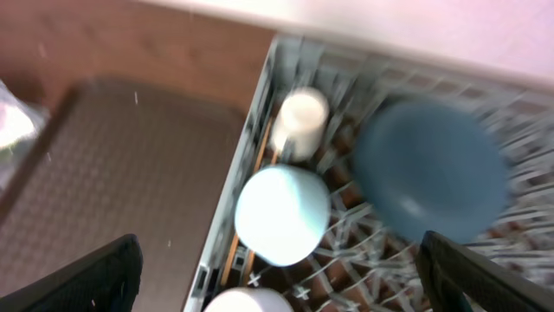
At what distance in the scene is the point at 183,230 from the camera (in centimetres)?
39.3

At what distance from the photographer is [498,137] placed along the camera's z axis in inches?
17.04

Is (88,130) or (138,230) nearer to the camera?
(138,230)

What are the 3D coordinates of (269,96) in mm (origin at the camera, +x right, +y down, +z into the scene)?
(-7, -88, 427)

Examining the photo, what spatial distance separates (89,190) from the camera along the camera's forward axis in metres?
0.41

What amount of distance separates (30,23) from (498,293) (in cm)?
72.0

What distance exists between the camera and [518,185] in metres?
0.42

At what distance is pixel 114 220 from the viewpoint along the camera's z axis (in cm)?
39.3

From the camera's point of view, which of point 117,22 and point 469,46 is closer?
point 469,46

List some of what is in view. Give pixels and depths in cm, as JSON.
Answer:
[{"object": "dark-blue plate", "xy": [430, 169], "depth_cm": 32.7}]

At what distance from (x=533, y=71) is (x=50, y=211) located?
31.57 inches

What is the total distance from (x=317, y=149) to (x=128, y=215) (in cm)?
28.7

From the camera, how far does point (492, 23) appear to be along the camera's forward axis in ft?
1.39

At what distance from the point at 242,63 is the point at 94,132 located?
26.7 centimetres

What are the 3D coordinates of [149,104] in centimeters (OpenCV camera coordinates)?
(-20.6, -8.3, 46.1)

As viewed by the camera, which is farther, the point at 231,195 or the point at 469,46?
the point at 469,46

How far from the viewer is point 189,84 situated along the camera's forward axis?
1.574 feet

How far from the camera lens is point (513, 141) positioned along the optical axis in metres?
0.42
